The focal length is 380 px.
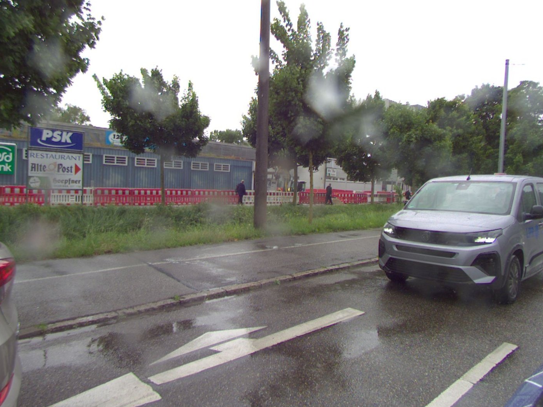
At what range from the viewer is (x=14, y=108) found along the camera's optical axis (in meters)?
6.70

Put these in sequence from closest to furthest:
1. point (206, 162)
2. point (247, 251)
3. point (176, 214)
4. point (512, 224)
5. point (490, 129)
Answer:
point (512, 224) → point (247, 251) → point (176, 214) → point (206, 162) → point (490, 129)

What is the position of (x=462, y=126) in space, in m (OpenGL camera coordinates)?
(17.40, 6.87, -37.39)

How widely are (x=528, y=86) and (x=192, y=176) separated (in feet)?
116

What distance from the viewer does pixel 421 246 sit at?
230 inches

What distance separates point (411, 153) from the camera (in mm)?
20148

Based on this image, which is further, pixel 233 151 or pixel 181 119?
pixel 233 151

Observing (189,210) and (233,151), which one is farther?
(233,151)

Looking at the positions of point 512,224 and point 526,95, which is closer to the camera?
point 512,224

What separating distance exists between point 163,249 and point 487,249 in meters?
6.05

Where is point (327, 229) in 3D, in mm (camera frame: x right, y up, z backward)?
(1849, -825, -13279)

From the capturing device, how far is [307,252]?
886 centimetres

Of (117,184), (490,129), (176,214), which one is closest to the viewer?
(176,214)

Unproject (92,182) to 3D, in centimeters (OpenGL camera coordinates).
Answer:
(-1473, 162, -3008)

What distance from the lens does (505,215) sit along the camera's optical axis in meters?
5.85

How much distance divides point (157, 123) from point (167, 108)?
812 mm

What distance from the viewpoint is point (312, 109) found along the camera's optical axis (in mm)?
13403

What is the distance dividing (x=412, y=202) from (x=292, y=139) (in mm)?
7132

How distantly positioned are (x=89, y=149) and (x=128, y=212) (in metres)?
17.7

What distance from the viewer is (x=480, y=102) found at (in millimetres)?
52868

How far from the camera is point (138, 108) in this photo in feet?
52.8

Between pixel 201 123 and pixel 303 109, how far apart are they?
686cm

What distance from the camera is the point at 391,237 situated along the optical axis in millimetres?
6193
